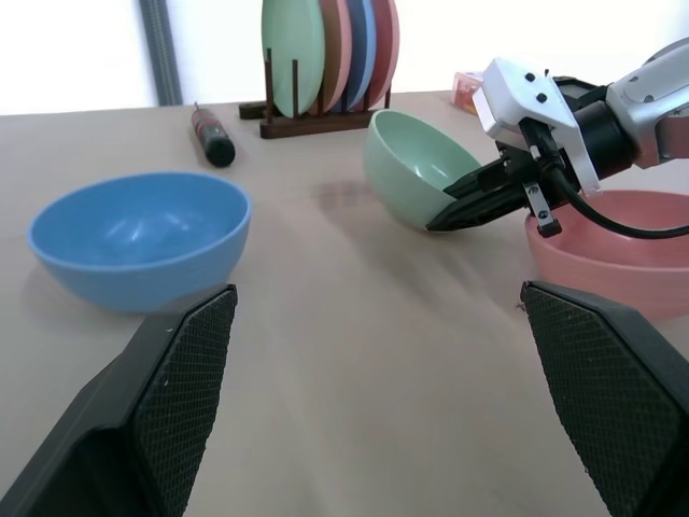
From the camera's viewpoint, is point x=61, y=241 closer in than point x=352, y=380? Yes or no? no
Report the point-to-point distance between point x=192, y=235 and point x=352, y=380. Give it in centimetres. 18.3 cm
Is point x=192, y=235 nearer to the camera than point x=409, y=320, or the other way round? point x=409, y=320
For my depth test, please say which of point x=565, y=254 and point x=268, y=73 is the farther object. point x=268, y=73
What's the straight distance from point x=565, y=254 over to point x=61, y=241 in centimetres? 32.3 cm
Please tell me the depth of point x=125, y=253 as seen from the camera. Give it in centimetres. 31.7 cm
